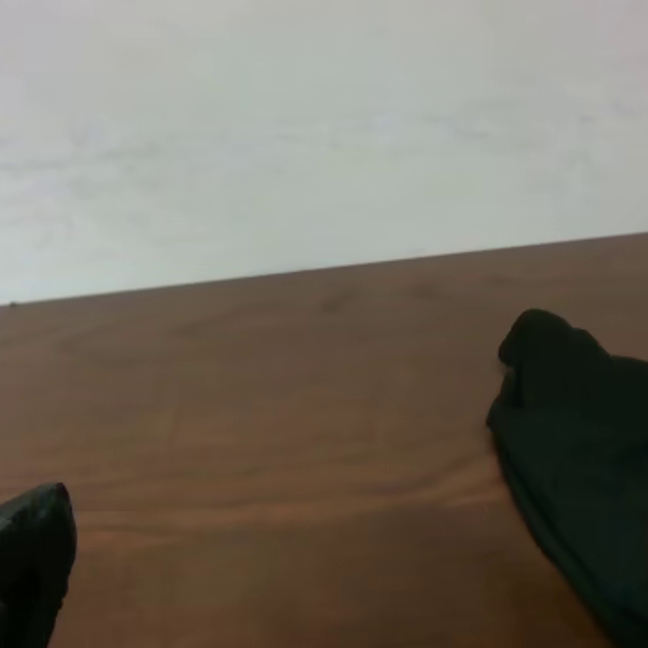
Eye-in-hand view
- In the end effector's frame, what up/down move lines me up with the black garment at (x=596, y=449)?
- down by 0.118 m
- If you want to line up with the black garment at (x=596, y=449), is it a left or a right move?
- right
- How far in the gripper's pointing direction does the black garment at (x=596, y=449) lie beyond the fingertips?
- about 0.182 m
